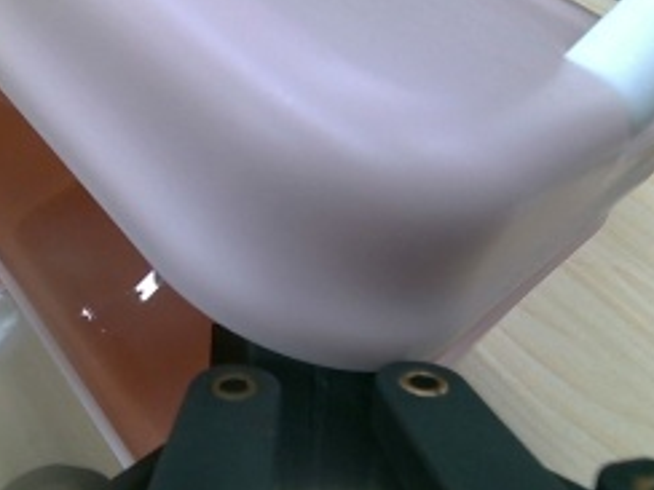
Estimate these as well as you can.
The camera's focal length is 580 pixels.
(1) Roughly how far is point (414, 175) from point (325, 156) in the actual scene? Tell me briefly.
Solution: Around 1.1cm, point to point.
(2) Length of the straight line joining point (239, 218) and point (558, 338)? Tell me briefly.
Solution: Estimated: 25.1cm.
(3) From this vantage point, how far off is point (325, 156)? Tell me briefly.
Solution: Estimated at 7.0cm.
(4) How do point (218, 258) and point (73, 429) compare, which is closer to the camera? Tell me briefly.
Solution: The closer one is point (218, 258).
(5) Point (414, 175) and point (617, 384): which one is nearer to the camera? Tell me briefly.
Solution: The nearer one is point (414, 175).
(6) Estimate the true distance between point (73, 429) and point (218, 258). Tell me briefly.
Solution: ~21.0cm
